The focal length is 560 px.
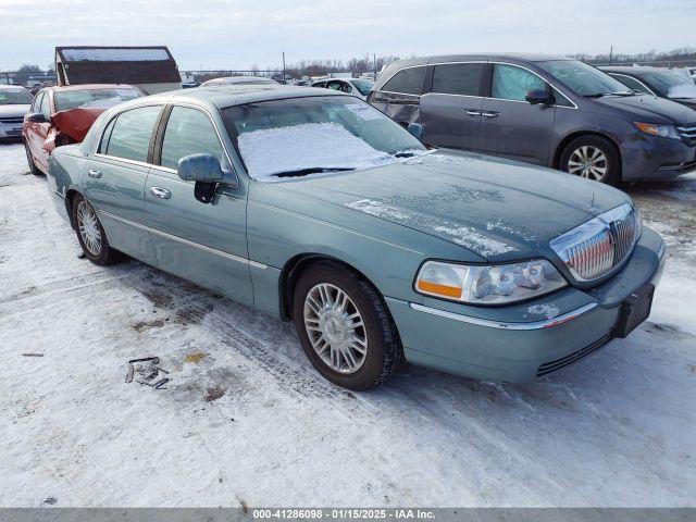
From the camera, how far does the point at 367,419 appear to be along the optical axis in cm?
267

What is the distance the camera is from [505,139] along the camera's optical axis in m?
6.93

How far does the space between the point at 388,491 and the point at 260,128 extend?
223 cm

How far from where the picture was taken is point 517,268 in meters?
2.33

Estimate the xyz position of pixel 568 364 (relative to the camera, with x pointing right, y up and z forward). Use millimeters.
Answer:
(957, -451, 2422)

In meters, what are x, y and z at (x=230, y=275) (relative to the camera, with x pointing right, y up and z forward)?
(-0.70, -0.09, 3.31)

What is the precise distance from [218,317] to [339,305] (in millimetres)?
1356

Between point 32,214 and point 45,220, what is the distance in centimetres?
43

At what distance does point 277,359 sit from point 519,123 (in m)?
4.87

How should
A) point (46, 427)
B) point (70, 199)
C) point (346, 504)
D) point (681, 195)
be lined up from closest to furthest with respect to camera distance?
point (346, 504), point (46, 427), point (70, 199), point (681, 195)

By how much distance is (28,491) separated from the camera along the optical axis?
7.54 ft

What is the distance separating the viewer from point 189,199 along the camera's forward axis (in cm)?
341

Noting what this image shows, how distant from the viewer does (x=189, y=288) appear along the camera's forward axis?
4371 millimetres

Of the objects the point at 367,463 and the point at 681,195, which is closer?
the point at 367,463

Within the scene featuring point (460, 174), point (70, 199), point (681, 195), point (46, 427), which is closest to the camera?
point (46, 427)

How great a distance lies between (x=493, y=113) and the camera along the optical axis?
694cm

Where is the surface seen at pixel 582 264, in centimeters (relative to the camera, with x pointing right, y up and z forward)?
(106, -2, 251)

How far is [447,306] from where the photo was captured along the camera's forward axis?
7.72ft

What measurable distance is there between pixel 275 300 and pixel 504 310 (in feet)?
4.31

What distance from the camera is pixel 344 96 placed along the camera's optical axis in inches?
163

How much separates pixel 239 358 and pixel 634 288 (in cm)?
213

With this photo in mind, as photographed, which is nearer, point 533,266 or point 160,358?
point 533,266
